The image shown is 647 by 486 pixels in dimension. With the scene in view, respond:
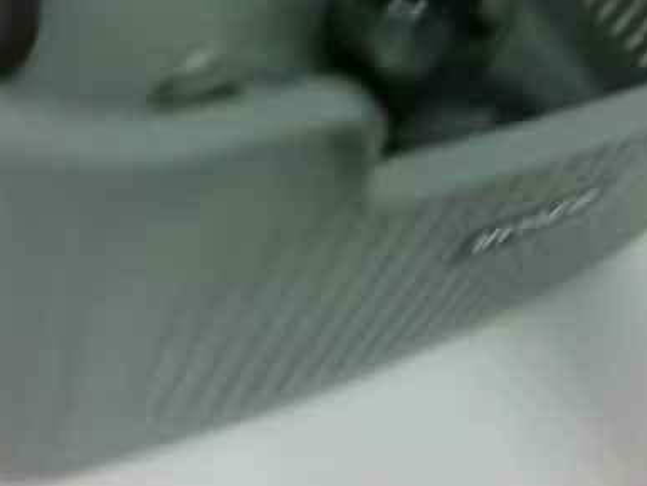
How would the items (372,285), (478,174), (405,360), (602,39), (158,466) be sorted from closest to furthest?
(478,174)
(372,285)
(158,466)
(405,360)
(602,39)

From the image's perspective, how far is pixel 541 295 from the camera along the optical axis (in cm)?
42.7

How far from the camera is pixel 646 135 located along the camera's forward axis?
0.264 m

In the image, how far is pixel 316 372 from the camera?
1.071ft

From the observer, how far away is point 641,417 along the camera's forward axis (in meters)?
0.406

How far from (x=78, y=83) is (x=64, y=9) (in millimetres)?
41

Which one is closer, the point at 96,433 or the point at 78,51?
the point at 96,433

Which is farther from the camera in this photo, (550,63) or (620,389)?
(550,63)

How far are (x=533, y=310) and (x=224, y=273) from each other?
0.224m

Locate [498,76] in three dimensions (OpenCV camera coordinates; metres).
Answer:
(0.078, -0.075, 0.464)

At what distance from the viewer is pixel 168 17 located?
0.442m

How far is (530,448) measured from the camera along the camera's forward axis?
0.382 meters

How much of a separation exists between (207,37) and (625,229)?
0.627 ft

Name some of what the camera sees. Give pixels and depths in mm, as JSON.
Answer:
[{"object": "storage bin", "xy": [136, 285], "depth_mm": 211}]

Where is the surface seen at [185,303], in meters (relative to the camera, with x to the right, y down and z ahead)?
(-0.031, 0.014, 0.230)

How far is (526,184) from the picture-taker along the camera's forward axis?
0.858ft

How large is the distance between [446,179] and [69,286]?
86 millimetres

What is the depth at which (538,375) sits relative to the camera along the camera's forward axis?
40.3 centimetres
